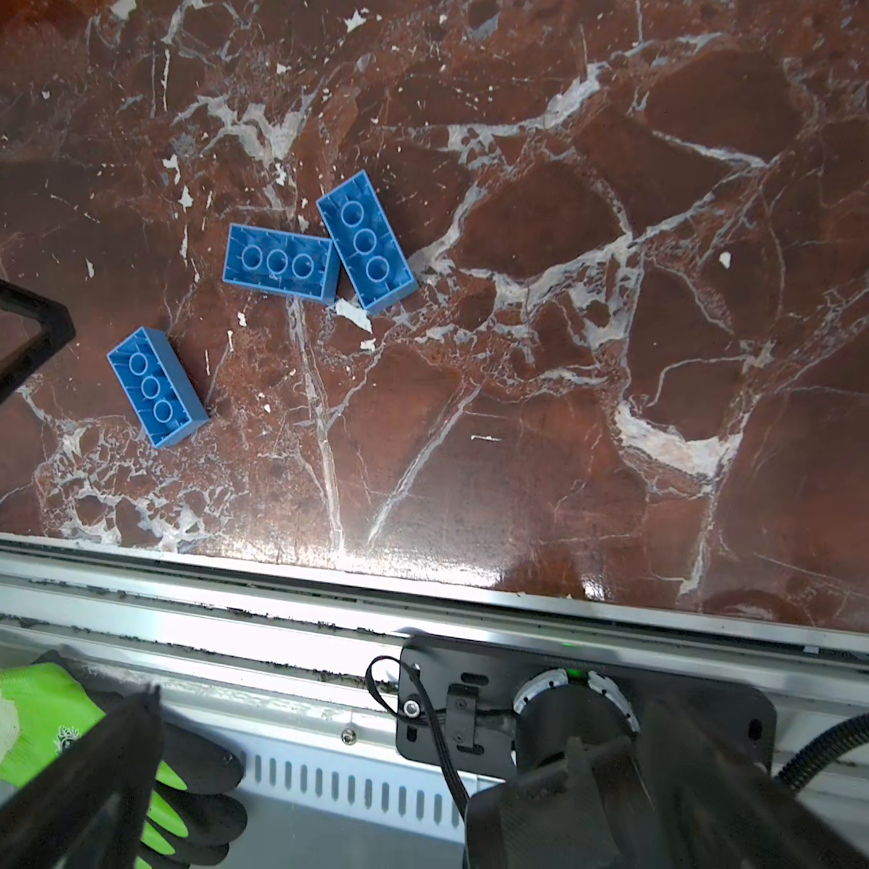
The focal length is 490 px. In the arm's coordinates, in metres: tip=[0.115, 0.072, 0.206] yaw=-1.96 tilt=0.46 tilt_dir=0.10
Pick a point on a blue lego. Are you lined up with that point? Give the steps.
Blue lego: at (144, 360)
Going straight down, the gripper lands at: (464, 505)
Offset right in the image ≈ -0.201 m
Offset up in the image ≈ 0.083 m
Image right, in the arm's axes = (cos(yaw), sin(yaw)) = (cos(-1.96), sin(-1.96)) = (-0.379, -0.925)
Image up, in the arm's axes = (-sin(yaw), cos(yaw)) = (0.925, -0.379)
Move = offset right * image right + offset up * image up = -0.201 * (-0.379, -0.925) + 0.083 * (0.925, -0.379) = (0.153, 0.154) m
New position = tip + move = (0.115, 0.072) + (0.153, 0.154) = (0.268, 0.226) m
Length of the move = sqrt(0.153^2 + 0.154^2) = 0.217 m
Lined up (within 0.02 m)? 0.217 >= 0.02, so no
